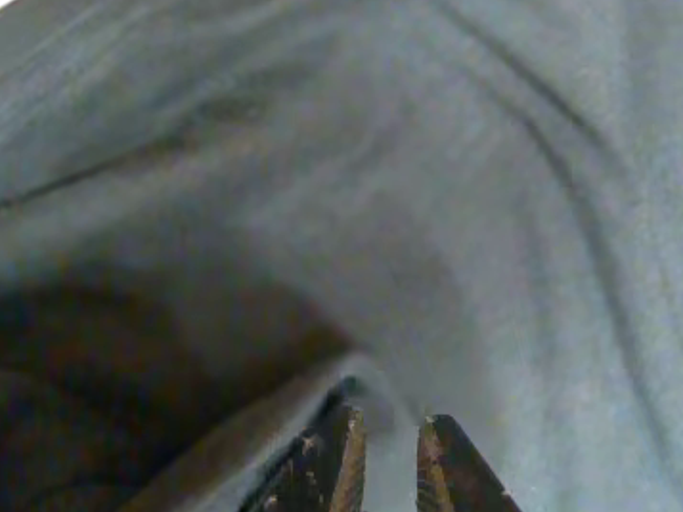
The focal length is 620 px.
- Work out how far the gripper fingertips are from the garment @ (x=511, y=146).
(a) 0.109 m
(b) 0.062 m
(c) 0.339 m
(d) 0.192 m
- a
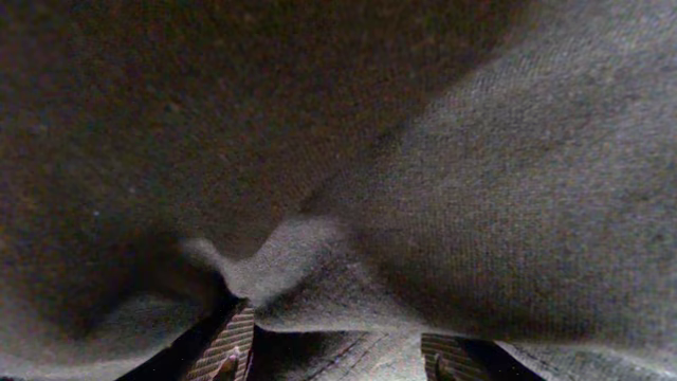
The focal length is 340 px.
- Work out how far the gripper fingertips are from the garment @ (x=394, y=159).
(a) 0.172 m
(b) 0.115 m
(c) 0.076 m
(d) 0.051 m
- d
